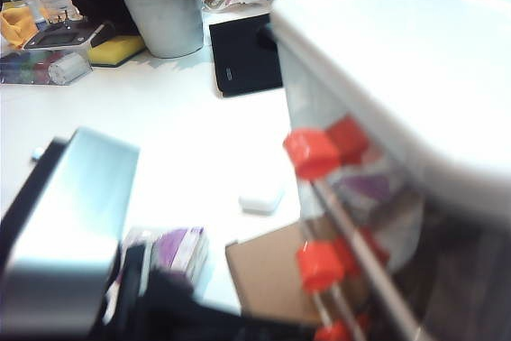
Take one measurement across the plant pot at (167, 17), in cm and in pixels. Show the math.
Actual size ≈ 12.9 cm
Edges: (137, 25), (201, 19)
Apparent size = √((201 - 137)² + (25 - 19)²) = 64 px
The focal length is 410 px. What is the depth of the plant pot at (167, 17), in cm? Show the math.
Distance = focal length × actual size / apparent size = 410 × 12.9 / 64 = 82.6 cm
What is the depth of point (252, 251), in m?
0.272
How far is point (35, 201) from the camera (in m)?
0.109
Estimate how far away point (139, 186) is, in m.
0.507
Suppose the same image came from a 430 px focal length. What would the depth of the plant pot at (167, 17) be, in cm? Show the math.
Distance = focal length × actual size / apparent size = 430 × 12.9 / 64 = 86.7 cm
